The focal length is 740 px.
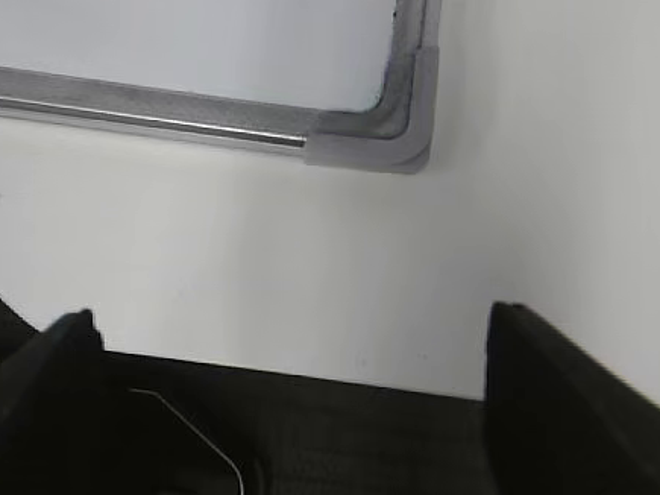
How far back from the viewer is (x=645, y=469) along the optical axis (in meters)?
0.078

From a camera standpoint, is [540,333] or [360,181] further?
[360,181]

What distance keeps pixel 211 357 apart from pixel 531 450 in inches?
7.51

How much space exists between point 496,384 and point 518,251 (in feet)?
0.589

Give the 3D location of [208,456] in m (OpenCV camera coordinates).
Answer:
(-0.138, 0.235, 0.854)

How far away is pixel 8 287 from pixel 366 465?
74.2cm

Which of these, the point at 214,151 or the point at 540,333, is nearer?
the point at 540,333

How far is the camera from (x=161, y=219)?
28.4cm

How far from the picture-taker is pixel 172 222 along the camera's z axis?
0.932ft

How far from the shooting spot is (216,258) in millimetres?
283

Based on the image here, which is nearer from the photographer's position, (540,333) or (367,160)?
(540,333)

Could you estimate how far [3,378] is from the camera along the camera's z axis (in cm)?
9.4

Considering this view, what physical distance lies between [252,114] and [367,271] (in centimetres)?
7.4

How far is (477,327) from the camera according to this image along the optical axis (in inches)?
11.17

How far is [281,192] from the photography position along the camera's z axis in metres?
0.287

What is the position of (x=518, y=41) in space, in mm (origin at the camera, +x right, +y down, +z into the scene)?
(75, -82, 296)

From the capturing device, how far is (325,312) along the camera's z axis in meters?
0.283

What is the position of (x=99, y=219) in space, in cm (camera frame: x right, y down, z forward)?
(-8.9, -1.1, 28.3)

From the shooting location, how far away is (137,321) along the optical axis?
0.280m

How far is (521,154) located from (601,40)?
57 mm

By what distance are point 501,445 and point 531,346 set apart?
1.9cm
